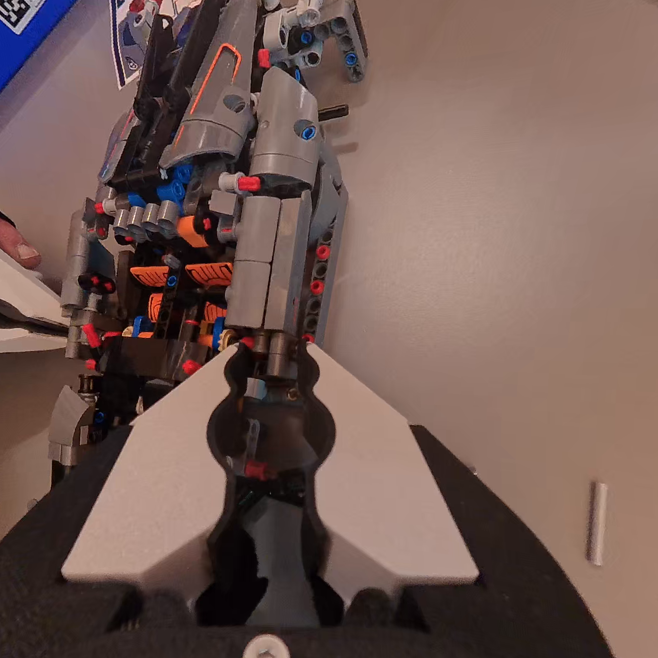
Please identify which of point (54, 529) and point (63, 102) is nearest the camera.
point (54, 529)

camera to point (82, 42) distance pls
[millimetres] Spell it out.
three hundred thirty-one millimetres

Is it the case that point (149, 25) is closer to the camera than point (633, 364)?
no

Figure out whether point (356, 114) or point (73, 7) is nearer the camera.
point (356, 114)

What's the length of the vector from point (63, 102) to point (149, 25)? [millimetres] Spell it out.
one hundred sixty-eight millimetres

